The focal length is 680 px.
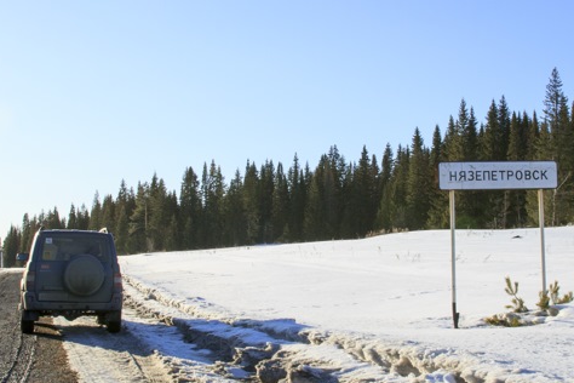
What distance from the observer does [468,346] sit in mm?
7362

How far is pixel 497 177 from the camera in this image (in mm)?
10450

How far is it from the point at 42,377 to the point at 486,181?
22.2 feet

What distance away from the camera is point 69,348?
10.2m

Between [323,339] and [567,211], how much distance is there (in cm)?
6682

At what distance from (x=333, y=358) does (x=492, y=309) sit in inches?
178

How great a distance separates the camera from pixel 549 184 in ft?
35.1

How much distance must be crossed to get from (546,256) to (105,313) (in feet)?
44.2

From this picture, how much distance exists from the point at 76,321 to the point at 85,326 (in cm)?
121

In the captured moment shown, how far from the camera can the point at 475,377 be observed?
5.78 meters

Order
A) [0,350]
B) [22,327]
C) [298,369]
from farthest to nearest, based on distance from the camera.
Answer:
[22,327] → [0,350] → [298,369]

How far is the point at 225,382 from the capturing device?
717cm

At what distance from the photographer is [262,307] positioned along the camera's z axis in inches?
543

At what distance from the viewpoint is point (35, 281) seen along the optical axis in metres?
11.9

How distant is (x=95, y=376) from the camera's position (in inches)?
302

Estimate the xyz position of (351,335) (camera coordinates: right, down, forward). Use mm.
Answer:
(829, 1833, 8624)

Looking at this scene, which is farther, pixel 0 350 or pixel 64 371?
pixel 0 350

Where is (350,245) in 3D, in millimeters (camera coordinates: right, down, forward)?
(3408, 2895, 36137)

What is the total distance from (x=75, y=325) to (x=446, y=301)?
7301 mm

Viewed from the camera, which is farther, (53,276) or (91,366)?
(53,276)

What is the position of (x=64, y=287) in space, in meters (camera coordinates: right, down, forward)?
(-3.89, 1.69, 11.99)

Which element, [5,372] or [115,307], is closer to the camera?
[5,372]

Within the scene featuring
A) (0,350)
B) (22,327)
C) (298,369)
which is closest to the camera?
(298,369)
